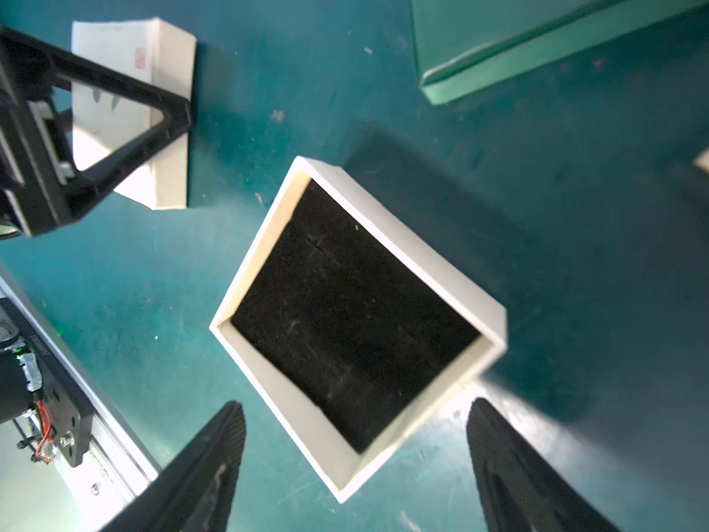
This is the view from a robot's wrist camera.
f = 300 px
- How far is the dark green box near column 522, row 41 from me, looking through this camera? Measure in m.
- 0.071 meters
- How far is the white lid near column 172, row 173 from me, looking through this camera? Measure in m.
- 0.166 meters
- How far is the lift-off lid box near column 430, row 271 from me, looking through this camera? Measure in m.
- 0.097 meters
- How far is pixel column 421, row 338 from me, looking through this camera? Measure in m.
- 0.113 meters
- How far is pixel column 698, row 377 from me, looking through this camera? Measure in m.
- 0.091 meters
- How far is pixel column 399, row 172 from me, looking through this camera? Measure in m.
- 0.120 meters
